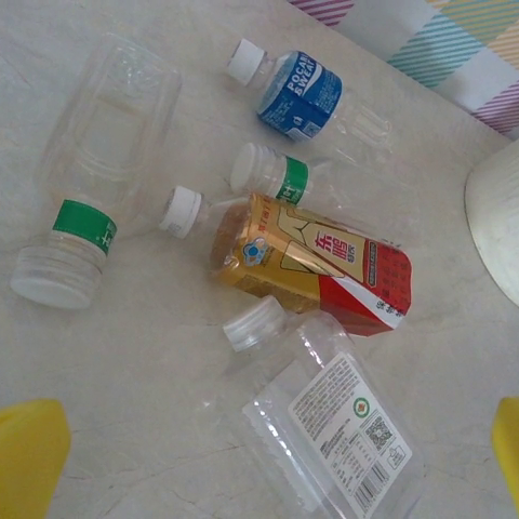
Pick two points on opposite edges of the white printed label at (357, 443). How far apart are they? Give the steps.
Real size ~ 8.2 cm
Endpoints: (314, 378), (387, 488)
Size in pixels = sqrt((387 - 314)**2 + (488 - 378)**2) = 132 px
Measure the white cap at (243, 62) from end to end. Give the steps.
Real size ~ 3.0 cm
Endpoints: (235, 78), (254, 45)
Size in pixels = sqrt((254 - 235)**2 + (78 - 45)**2) = 38 px
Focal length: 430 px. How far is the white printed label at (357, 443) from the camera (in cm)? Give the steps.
Distance from the camera = focal length * real size / size in pixels = 430 * 8.2 / 132 = 26.7 cm
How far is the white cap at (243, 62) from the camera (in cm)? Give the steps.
Distance from the camera = focal length * real size / size in pixels = 430 * 3.0 / 38 = 33.9 cm
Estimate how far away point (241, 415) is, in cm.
27.9
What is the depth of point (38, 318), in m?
0.235
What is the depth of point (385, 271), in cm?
30.2
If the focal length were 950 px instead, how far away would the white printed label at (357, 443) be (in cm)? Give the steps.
Distance from the camera = focal length * real size / size in pixels = 950 * 8.2 / 132 = 59.0 cm
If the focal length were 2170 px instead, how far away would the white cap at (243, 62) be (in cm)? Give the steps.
Distance from the camera = focal length * real size / size in pixels = 2170 * 3.0 / 38 = 171.3 cm
